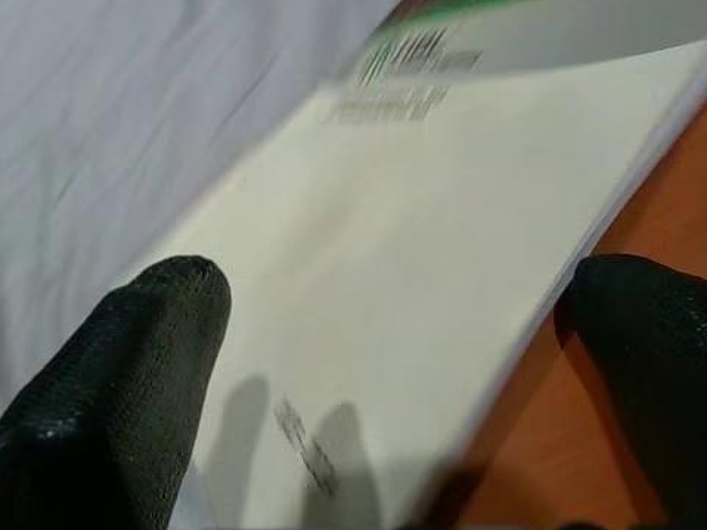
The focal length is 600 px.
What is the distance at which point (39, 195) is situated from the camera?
0.282 m

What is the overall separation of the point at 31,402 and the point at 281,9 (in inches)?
9.78

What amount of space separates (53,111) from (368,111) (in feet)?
0.646

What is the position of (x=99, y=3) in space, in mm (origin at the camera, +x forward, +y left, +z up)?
(333, 144, 148)

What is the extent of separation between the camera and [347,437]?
11.6 cm

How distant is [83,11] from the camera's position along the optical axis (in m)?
0.336

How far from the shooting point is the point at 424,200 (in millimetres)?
136

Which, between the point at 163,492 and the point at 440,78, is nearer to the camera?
the point at 163,492

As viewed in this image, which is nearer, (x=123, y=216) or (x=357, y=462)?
(x=357, y=462)

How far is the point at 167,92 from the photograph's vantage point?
276mm

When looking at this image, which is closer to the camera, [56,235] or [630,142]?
[630,142]

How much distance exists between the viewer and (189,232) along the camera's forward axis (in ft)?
0.751

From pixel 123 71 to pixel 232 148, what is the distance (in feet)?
0.325

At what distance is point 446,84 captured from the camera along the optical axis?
16.0 centimetres

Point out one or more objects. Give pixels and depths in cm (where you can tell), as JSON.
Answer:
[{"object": "pillow", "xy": [114, 62], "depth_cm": 30.3}, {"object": "booklet", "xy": [481, 182]}]

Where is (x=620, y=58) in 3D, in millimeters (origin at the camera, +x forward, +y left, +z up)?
(114, -52, 40)

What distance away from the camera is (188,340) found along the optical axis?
3.39 inches

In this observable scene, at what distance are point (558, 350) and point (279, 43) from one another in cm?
20.7
